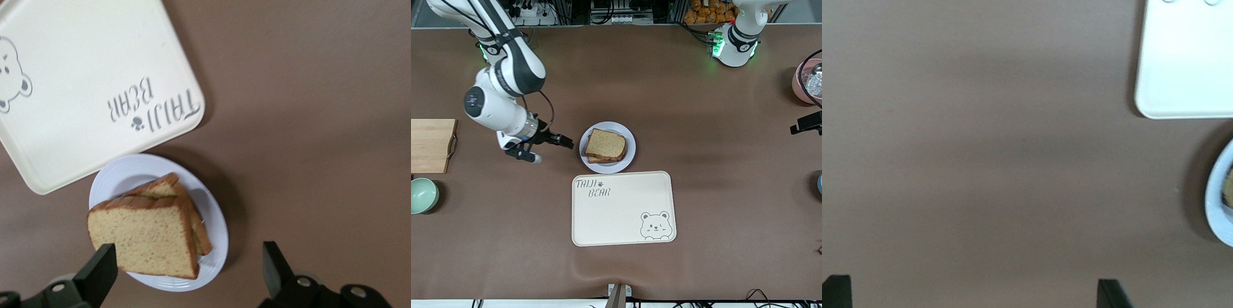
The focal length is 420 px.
The surface at (842, 125) is it farther from camera than the plate at (1225, 224)?

nope

Compute the depth of the surface at (971, 277) in camera coordinates. [cm] Round it. Number only.

59

How far away does the surface at (856, 163) sit from the point where this was shot? [cm] Round it. Number only.

49

Taking 90 centimetres as the threshold, is the surface at (1104, 104) beyond it from the camera?

nope

I'm checking: the surface at (1165, 115) further than 50 centimetres from the camera?

yep

Pick the nearer of the surface at (1066, 282) and the surface at (1060, 70).

surface at (1060, 70)

Estimate the true distance between the surface at (856, 163) and the plate at (1225, 224). [cm] Round it. Number only.

55

Between the surface at (1066, 282) and the surface at (1060, 70), how far is it? [cm] Round it. Number only.

32

